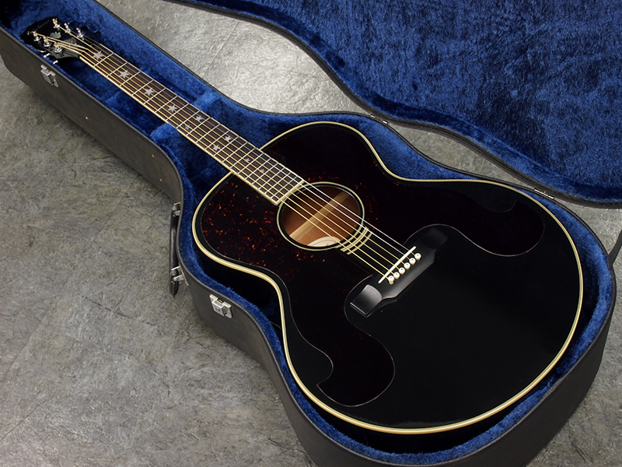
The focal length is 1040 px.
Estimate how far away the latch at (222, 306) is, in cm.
135.5
